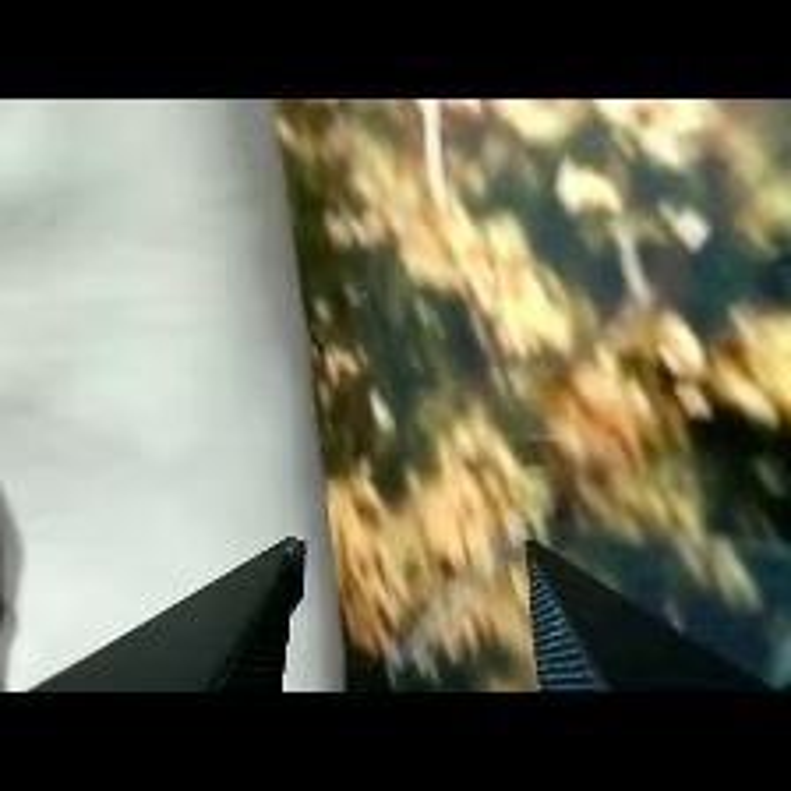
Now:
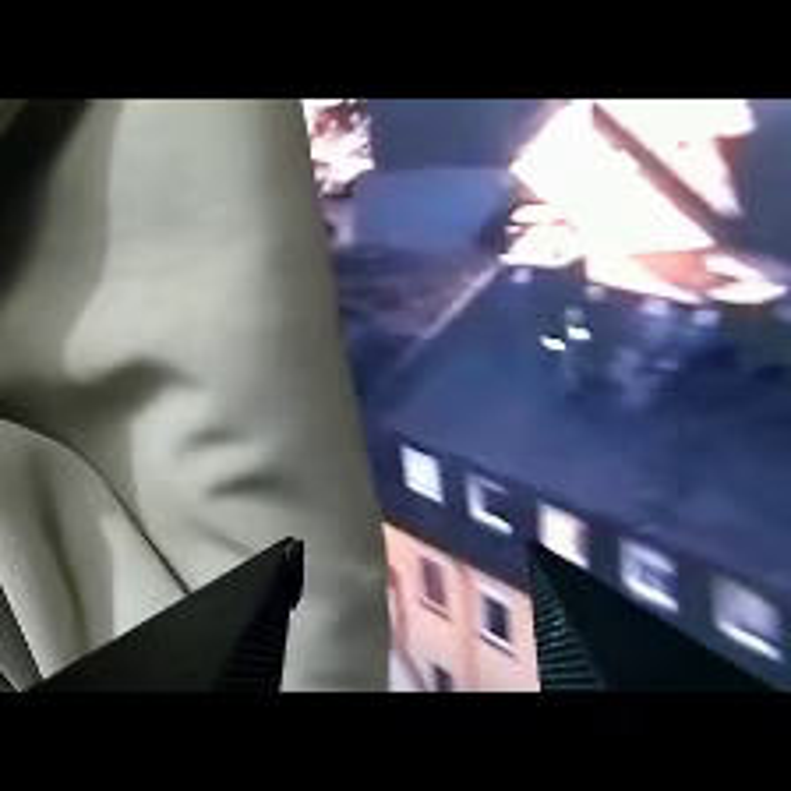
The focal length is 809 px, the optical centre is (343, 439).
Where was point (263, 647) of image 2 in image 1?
on the gripper
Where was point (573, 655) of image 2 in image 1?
on the gripper
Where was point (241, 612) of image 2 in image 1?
on the gripper
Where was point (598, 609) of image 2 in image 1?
on the gripper
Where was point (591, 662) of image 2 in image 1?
on the gripper
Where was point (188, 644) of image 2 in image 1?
on the gripper
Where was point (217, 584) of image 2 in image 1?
on the gripper
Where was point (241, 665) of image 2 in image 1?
on the gripper
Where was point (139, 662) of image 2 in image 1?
on the gripper
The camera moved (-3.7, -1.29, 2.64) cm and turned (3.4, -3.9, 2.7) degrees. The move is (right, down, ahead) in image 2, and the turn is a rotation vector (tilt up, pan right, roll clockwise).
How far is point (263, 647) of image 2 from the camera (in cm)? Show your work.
In image 1: it moves with the camera, so can't triangulate
Depth by eye ≈ 14.0 cm
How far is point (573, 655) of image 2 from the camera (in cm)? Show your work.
In image 1: it moves with the camera, so can't triangulate
Depth by eye ≈ 13.1 cm
